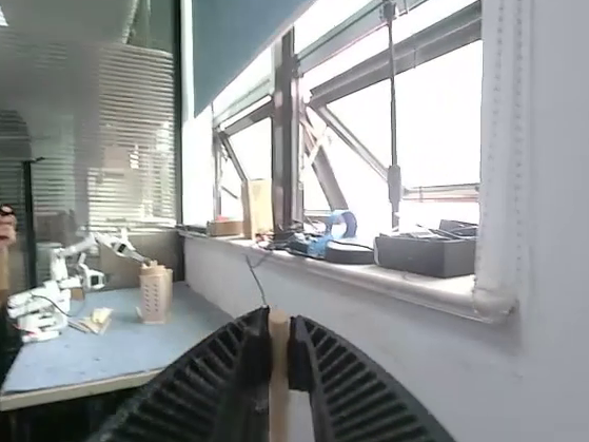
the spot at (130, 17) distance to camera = 230.6 centimetres
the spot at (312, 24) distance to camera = 152.5 centimetres
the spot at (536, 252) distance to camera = 49.8 centimetres
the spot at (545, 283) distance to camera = 48.6 centimetres
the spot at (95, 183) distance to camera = 227.7 centimetres
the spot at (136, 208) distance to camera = 234.9 centimetres
